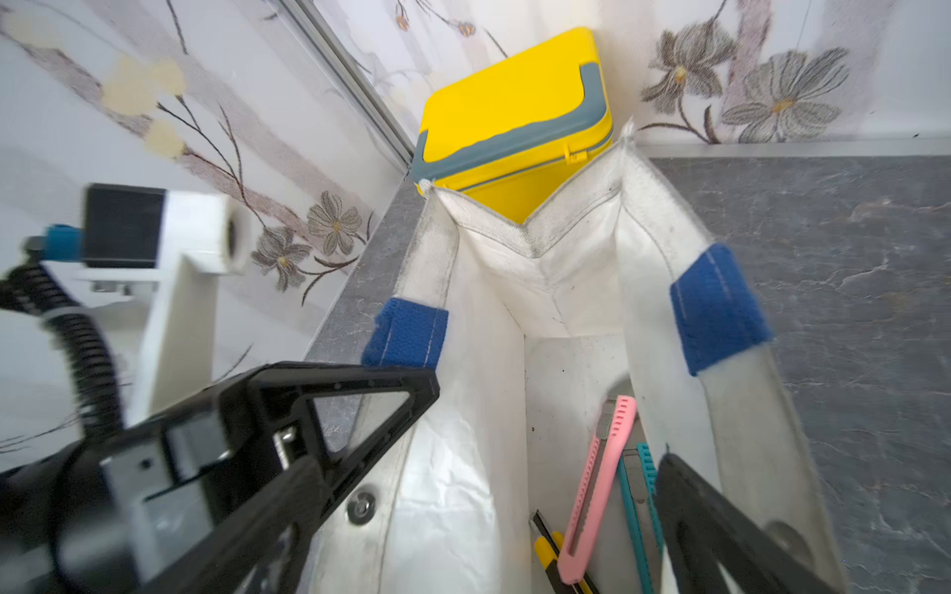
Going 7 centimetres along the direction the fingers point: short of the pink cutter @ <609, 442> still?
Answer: Yep
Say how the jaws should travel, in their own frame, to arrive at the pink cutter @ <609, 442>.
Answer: Shift 11.0 centimetres to the right, 15.6 centimetres down and 14.5 centimetres forward.
